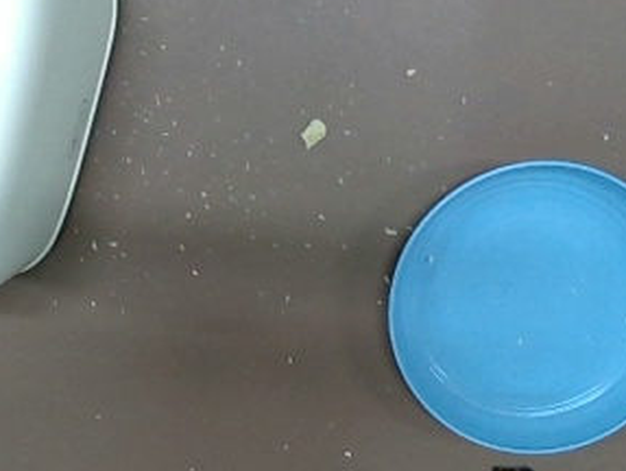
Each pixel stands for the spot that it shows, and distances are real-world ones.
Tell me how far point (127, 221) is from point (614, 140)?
328 mm

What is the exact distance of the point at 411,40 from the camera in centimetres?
54.4

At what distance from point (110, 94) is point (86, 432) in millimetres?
236

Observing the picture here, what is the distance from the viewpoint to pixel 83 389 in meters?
0.591

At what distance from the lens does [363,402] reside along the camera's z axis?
1.948 ft

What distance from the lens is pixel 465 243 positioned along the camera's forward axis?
1.855 ft

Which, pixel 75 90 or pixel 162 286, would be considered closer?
pixel 75 90

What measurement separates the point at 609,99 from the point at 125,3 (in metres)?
0.323

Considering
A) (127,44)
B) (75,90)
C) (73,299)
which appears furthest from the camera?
(73,299)

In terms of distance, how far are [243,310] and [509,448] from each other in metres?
0.199

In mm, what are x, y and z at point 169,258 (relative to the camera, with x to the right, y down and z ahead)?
(-97, 15, 572)

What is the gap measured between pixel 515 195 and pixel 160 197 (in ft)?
0.772

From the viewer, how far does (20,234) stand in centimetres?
47.0

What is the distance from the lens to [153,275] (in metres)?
0.574

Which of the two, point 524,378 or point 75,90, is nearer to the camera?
point 75,90

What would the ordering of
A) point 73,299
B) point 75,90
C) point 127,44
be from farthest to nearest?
1. point 73,299
2. point 127,44
3. point 75,90

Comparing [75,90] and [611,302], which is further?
[611,302]

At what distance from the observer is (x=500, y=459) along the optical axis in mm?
604

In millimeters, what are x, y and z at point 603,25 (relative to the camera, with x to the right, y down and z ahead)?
(188, -137, 543)

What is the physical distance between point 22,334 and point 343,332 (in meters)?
0.220

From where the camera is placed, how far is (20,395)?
59.1cm

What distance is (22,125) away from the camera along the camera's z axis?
410 mm

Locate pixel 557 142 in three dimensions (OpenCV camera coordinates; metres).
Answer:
(0.161, -0.062, 0.558)
